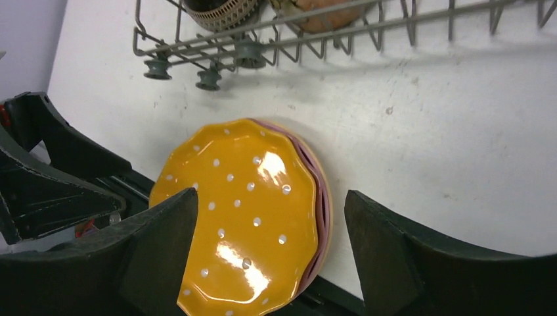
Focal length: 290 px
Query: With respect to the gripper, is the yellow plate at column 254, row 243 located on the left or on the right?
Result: Relative to my fingers, the yellow plate at column 254, row 243 is on my left.
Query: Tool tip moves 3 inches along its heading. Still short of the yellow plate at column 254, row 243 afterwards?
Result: no
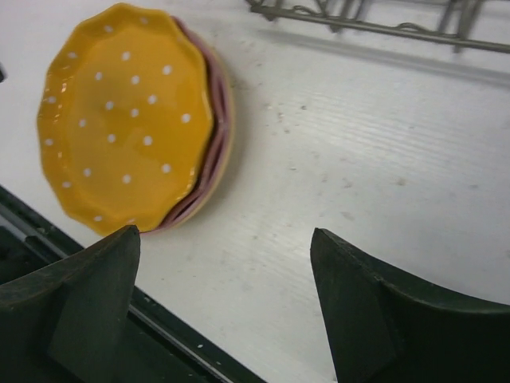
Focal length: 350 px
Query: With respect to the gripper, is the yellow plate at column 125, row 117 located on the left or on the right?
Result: Relative to my fingers, the yellow plate at column 125, row 117 is on my left.
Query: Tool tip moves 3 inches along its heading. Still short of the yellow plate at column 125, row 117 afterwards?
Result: yes
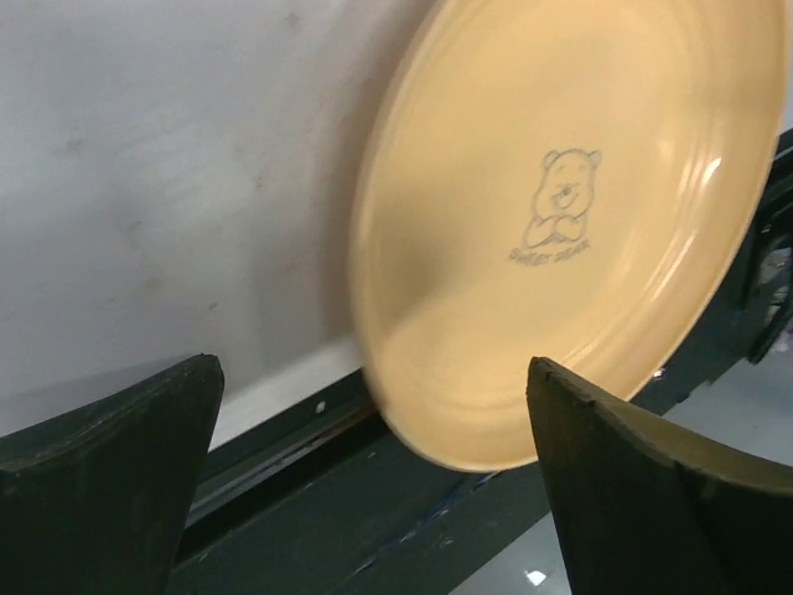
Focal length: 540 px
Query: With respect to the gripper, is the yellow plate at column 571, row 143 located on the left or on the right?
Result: Relative to my fingers, the yellow plate is on my right.
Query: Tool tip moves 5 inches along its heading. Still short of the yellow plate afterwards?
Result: no
